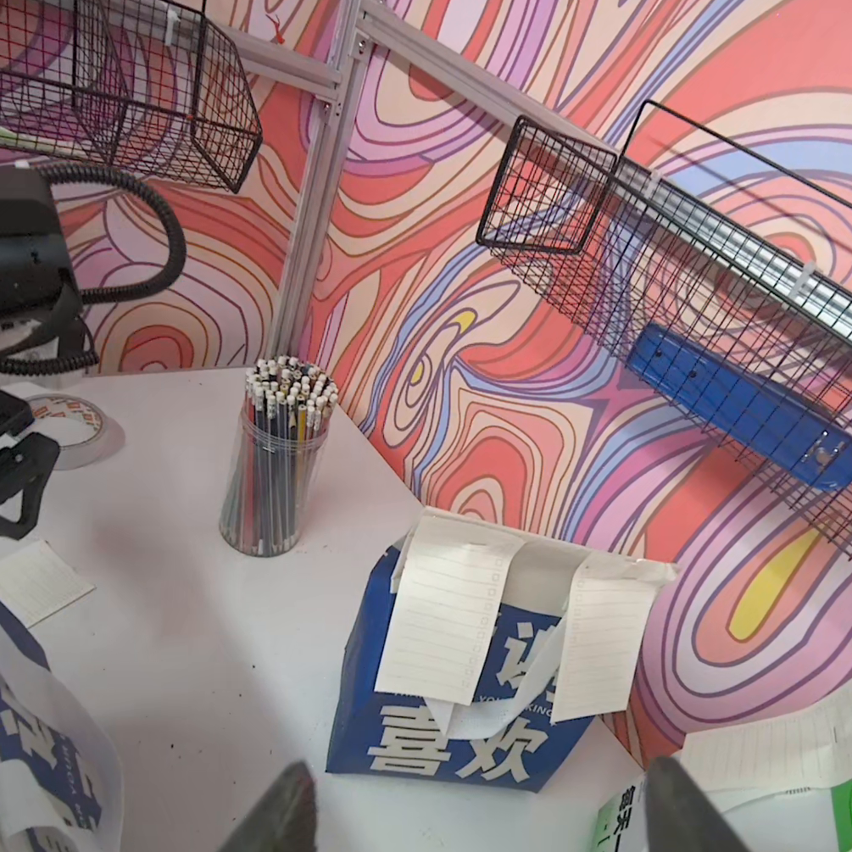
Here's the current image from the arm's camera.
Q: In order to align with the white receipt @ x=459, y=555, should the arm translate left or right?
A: It's left for the white receipt @ x=459, y=555.
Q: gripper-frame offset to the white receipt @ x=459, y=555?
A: It's 2.1 cm left, 12.9 cm down and 24.7 cm forward in the gripper's frame.
